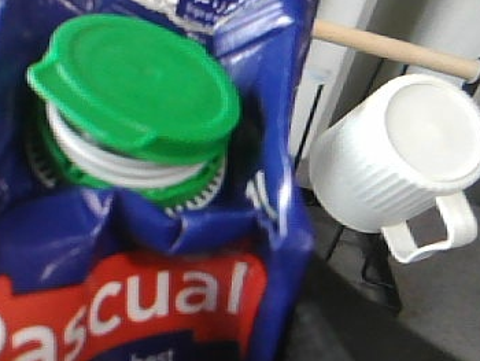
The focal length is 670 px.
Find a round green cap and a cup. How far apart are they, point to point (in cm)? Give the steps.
Round green cap: pixel (141, 88), depth ≈ 8.5 cm
Cup: pixel (403, 154), depth ≈ 39.3 cm
Gap in the image plane ≈ 15.5 cm
Depth gap = 39.3 − 8.5 = 30.8 cm
Distance = √(gap in the image plane² + depth gap²) = √(15.5² + 30.8²) = 34.5 cm
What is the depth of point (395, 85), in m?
0.408
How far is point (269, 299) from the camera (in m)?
0.087
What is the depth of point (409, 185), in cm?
39.1
